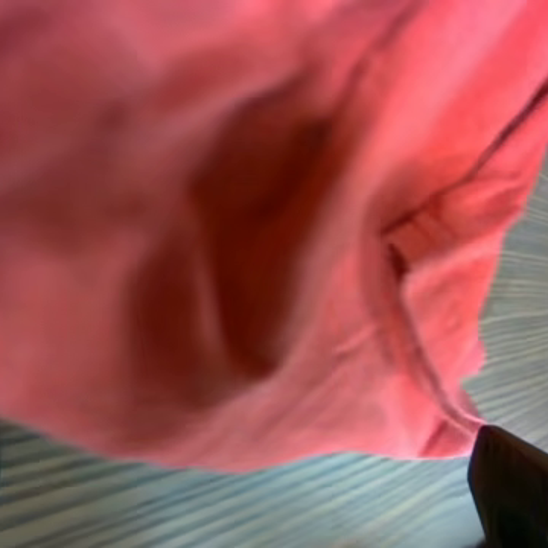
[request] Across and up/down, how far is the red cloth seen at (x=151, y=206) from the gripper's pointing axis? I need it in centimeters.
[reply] left by 1.6 centimeters and up by 4.1 centimeters
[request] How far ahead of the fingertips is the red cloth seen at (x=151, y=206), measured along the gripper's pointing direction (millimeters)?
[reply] 23 millimeters
